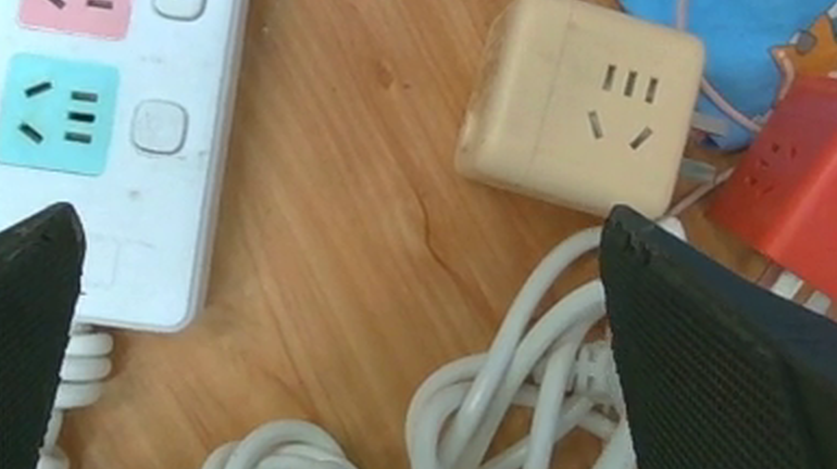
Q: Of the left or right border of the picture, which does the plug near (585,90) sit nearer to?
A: Right
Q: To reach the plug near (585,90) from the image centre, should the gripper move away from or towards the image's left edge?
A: Away from
